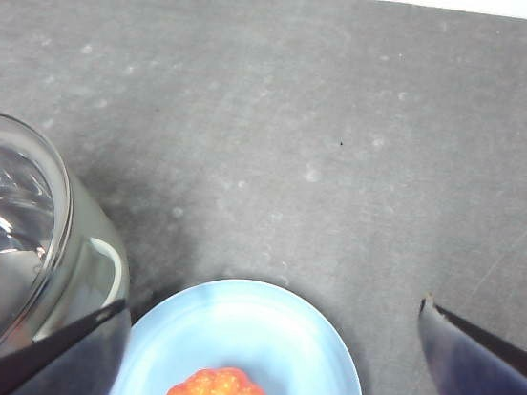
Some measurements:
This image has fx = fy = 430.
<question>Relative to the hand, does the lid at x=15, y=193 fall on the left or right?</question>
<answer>left</answer>
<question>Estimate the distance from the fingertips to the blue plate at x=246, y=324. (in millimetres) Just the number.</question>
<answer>241</answer>
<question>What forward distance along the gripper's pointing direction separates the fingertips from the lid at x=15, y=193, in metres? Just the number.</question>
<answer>0.236</answer>
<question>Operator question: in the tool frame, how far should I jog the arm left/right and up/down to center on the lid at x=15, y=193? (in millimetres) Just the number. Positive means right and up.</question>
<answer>[-218, -32]</answer>
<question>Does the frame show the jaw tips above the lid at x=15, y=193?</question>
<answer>no</answer>
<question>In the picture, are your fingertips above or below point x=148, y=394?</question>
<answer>above</answer>
